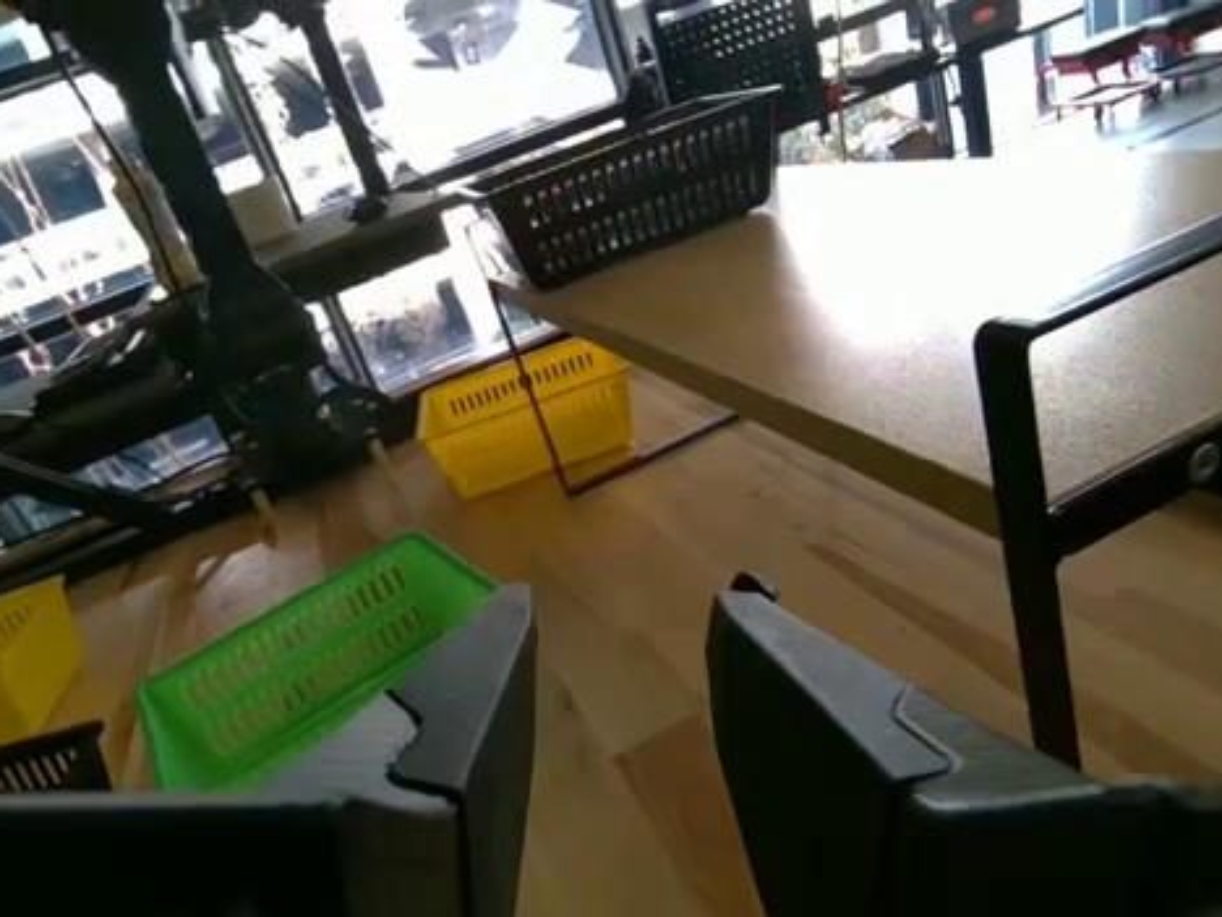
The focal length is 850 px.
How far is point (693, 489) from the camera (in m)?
0.509
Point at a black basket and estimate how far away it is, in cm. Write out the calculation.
Location: (641, 184)
Endpoints: (504, 239), (773, 137)
Size in pixels = √((773 - 504)² + (239 - 137)²) = 288 px
True size ≈ 14.7 cm
Depth = focal length · true size / size in pixels = 850 · 14.7 / 288 = 43.4 cm
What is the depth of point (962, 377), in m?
0.200
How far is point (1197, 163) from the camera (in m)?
0.278
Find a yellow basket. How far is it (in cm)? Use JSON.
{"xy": [526, 421], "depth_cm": 58.5}
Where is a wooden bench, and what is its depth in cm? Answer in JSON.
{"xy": [923, 301], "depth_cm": 25.3}
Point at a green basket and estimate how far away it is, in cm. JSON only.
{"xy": [309, 662], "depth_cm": 42.0}
